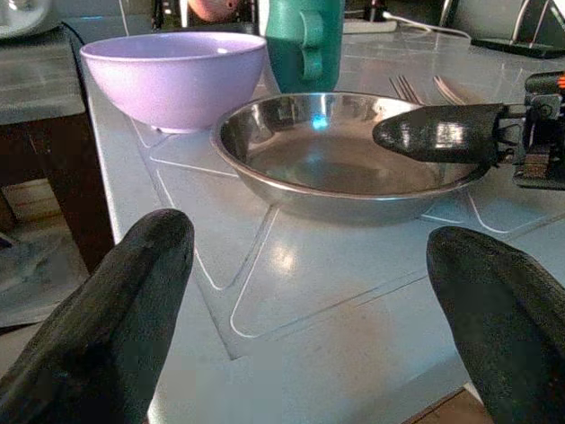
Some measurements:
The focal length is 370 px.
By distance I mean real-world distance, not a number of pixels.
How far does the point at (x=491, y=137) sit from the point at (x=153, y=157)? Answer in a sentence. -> The distance separating the point at (x=153, y=157) and the point at (x=491, y=137) is roughly 0.210 m.
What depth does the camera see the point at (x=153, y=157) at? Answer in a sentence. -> The camera is separated from the point at (x=153, y=157) by 0.257 m.
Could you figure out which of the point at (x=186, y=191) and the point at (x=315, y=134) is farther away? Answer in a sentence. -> Of the point at (x=186, y=191) and the point at (x=315, y=134), the more distant from the viewpoint is the point at (x=315, y=134).
